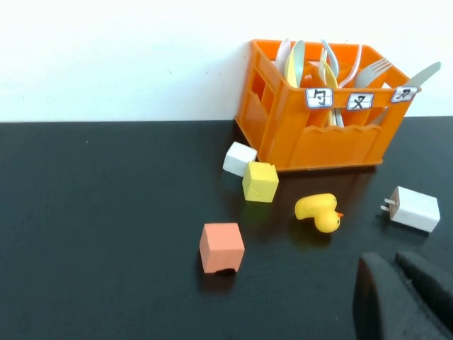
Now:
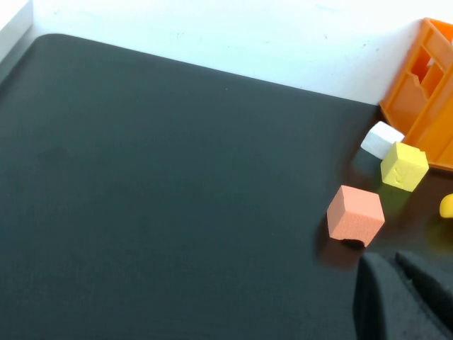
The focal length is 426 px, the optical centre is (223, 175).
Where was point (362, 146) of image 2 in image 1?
[223, 168]
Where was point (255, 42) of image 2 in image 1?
[104, 89]
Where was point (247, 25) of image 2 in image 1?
[91, 77]
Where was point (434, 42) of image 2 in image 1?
[263, 64]
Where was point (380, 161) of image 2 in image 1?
[241, 178]
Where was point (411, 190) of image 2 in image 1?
[270, 201]
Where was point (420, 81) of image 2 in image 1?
[260, 99]
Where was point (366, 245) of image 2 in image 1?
[236, 270]
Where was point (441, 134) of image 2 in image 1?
[285, 145]
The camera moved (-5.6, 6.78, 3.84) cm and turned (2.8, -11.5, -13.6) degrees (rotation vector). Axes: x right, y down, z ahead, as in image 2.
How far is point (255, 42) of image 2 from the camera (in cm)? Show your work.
Match in image 1: (104, 89)
Lens distortion: small
Without the rotation = (104, 89) rotated by (-2.8, 11.5, 13.6) degrees = (212, 98)
Parallax in y = 98 - 42 = 56 px
Pixels from centre = 98 - 175 = -77 px
Depth = (focal length * move down - pixels from centre * move ahead) / parallax = (426 * 6.78 - (-77) * 3.84) / 56 = (2888.28 - (-295.68)) / 56 = 3183.96 / 56 = 56.9 cm
